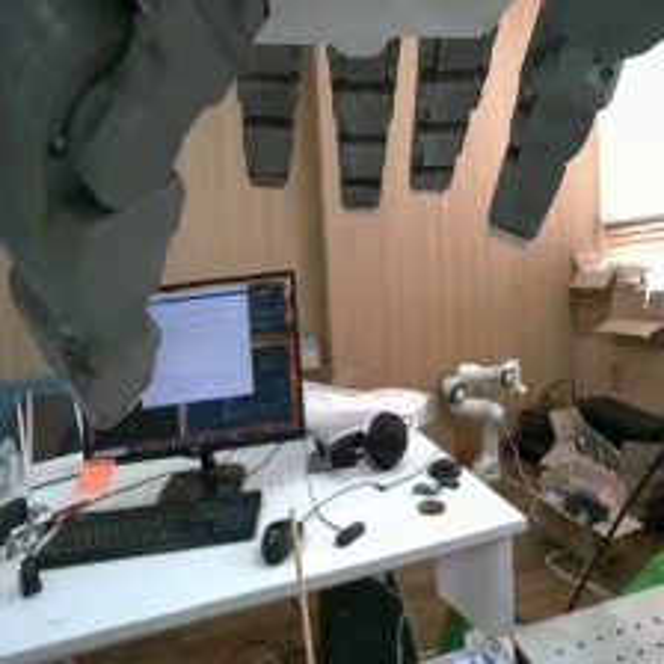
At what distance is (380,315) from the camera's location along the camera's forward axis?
106.81 inches

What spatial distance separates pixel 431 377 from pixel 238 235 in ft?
4.91

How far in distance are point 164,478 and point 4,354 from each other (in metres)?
2.01

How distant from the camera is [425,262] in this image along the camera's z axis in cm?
279.4

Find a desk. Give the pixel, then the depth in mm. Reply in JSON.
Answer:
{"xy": [398, 526], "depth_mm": 799}

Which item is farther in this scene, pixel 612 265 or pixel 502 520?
pixel 612 265

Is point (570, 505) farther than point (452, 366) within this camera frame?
No

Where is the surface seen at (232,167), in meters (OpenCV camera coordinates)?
(-0.680, -0.807, 2.661)

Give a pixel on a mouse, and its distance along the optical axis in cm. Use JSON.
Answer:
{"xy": [277, 540], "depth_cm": 73.3}

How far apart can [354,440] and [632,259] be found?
2.87 meters

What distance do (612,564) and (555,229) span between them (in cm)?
185.3

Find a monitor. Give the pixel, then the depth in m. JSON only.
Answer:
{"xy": [208, 342], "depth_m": 1.014}

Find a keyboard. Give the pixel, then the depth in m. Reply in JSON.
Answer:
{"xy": [146, 535], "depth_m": 0.823}

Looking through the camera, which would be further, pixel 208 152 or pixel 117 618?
pixel 208 152

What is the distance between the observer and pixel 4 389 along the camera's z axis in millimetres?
2236

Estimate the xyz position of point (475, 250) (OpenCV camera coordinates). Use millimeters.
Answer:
(996, -431, 2897)

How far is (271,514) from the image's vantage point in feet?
2.89

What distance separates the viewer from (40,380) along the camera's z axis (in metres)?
2.29

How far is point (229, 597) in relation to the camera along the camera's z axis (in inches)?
26.08

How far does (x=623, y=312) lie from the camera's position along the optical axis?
2.80 m

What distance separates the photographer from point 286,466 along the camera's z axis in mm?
1094
